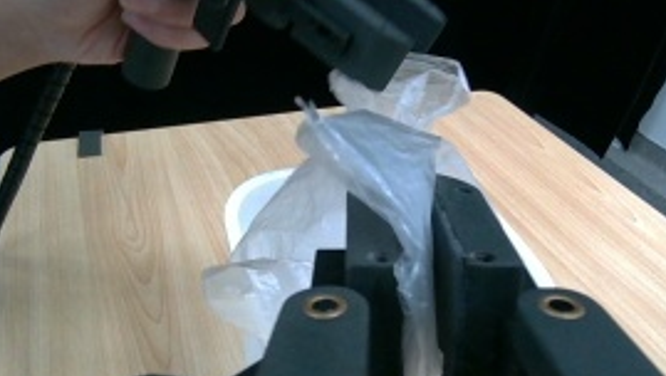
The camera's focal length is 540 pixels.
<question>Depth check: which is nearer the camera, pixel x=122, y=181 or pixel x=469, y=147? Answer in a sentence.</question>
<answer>Pixel x=122, y=181 is the nearer one.</answer>
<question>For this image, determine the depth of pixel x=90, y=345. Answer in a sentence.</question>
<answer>It's roughly 36.0 cm from the lens.</answer>
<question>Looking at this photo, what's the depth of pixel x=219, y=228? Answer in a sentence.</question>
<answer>Pixel x=219, y=228 sits about 46.4 cm away.</answer>
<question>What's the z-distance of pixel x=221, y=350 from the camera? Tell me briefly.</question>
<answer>36.5 cm or so.</answer>
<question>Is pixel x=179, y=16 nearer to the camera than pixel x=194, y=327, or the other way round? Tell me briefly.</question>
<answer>Closer: pixel x=179, y=16</answer>
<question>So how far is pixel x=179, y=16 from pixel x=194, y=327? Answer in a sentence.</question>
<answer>I get 22.4 cm.</answer>
